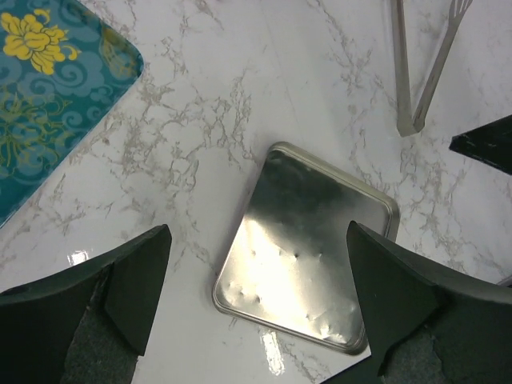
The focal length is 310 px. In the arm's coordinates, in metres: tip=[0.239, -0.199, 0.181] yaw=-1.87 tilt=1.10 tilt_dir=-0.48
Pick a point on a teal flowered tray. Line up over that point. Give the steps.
Teal flowered tray: pixel (68, 67)
Spot straight below the gripper: (202, 243)
Offset right in the picture ≈ -0.128 m
Offset up in the picture ≈ 0.157 m
Picture right, in the arm's axes = (cos(yaw), sin(yaw)) = (cos(-1.87), sin(-1.87)) = (-0.295, -0.956)
Picture up, in the arm's axes = (-sin(yaw), cos(yaw)) = (0.956, -0.295)
Move = offset right * picture right + offset up * picture up = -0.128 * (-0.295, -0.956) + 0.157 * (0.956, -0.295) = (0.188, 0.076) m
New position = tip + move = (0.239, -0.199) + (0.188, 0.076) = (0.427, -0.123) m
Length of the move = sqrt(0.188^2 + 0.076^2) = 0.203 m
Lined up already (within 0.02 m)? 0.203 >= 0.02, so no
